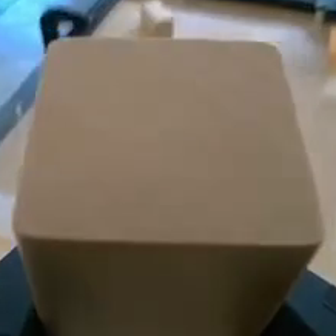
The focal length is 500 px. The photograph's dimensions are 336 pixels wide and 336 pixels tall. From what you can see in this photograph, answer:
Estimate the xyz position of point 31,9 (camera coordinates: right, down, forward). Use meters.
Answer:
(-0.761, -0.881, 2.690)

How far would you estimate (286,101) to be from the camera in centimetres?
6.2

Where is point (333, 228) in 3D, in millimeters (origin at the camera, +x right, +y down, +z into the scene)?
(155, 58, 506)

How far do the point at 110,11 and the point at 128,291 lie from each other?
80.6 centimetres

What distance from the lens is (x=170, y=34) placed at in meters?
0.757

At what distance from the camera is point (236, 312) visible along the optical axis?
6.5 cm

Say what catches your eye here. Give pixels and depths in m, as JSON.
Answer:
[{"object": "tan wooden block", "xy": [170, 190], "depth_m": 0.052}]

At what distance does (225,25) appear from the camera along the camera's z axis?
2.535 feet

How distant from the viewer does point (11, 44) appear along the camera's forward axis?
2403 millimetres

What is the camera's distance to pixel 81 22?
0.742 m

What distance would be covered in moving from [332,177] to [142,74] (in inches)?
20.51

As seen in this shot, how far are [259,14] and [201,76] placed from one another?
0.774m

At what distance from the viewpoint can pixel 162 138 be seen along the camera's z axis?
0.184 feet

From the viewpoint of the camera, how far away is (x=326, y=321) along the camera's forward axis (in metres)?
0.069

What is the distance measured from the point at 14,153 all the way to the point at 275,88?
1.791 ft

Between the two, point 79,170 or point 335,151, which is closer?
point 79,170
